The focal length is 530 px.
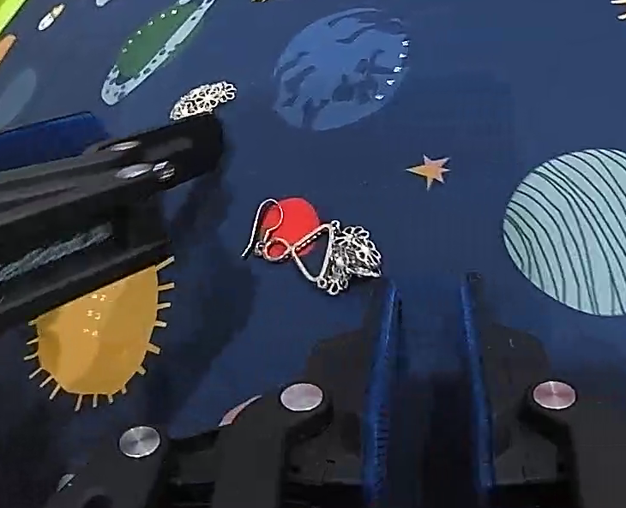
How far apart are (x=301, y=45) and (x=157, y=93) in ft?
0.213

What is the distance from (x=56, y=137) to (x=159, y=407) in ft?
0.357

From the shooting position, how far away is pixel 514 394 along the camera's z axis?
81 mm

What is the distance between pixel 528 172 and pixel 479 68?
4.1cm

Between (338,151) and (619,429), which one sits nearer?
(619,429)

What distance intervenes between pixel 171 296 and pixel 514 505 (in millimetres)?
122

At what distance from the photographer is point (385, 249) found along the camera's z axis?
142 mm

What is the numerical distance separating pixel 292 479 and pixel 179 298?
98mm

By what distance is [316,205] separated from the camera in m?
0.156

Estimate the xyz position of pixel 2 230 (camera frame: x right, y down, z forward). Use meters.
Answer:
(-0.056, -0.002, 0.084)

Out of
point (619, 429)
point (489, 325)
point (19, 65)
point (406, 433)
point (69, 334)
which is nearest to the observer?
point (619, 429)

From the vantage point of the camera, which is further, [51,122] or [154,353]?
[51,122]

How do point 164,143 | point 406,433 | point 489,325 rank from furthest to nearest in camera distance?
point 164,143
point 406,433
point 489,325

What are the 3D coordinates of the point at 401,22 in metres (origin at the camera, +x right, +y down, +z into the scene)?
(0.029, -0.080, 0.170)

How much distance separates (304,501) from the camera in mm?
73

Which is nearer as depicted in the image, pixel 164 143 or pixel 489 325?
pixel 489 325

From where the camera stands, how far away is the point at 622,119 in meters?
0.126

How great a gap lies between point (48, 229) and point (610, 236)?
126mm

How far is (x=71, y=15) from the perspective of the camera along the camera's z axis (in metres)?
0.274

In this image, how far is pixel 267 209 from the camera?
0.533 feet

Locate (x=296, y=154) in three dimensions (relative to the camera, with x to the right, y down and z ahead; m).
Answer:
(-0.006, -0.031, 0.166)

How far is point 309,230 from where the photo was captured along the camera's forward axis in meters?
0.154

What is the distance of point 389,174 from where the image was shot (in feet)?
0.493
